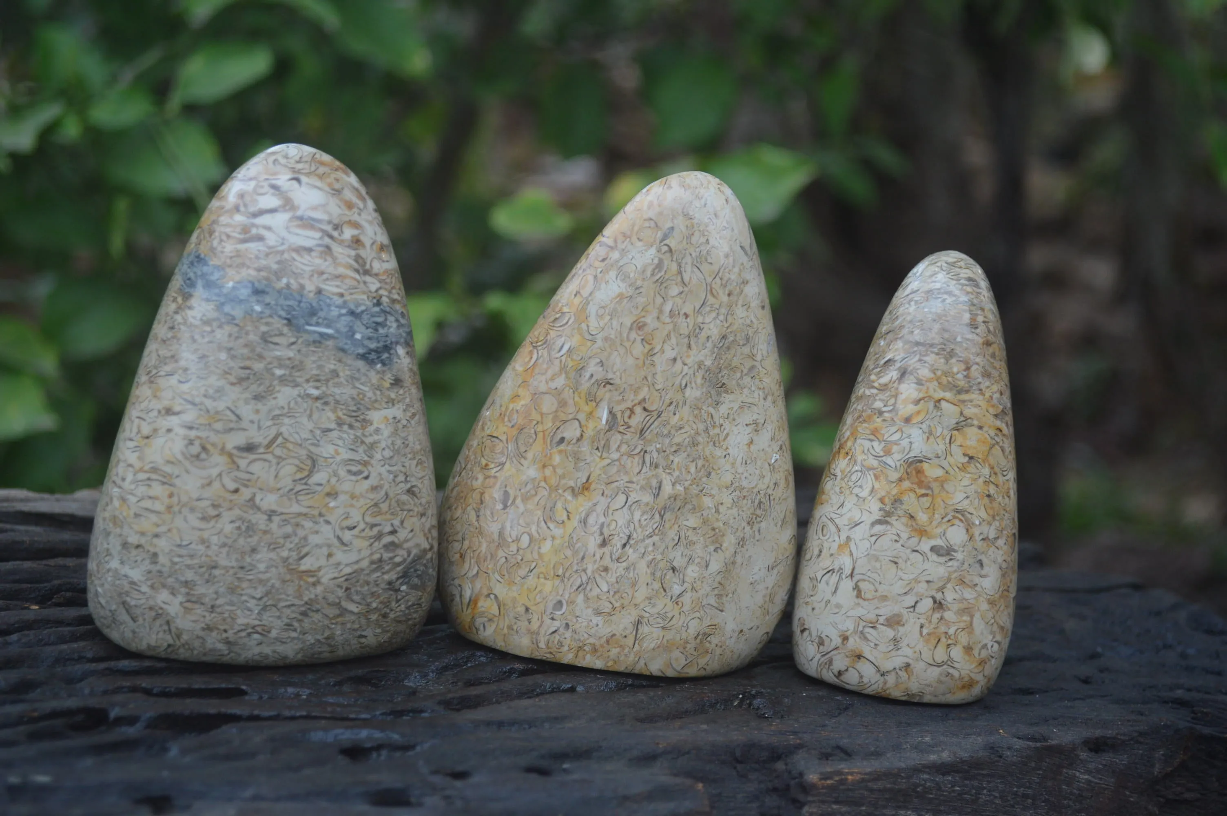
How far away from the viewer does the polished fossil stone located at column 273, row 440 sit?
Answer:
402 millimetres from the camera.
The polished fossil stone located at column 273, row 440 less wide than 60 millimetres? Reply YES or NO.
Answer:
NO
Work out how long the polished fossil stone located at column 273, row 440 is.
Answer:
That's around 128 millimetres.
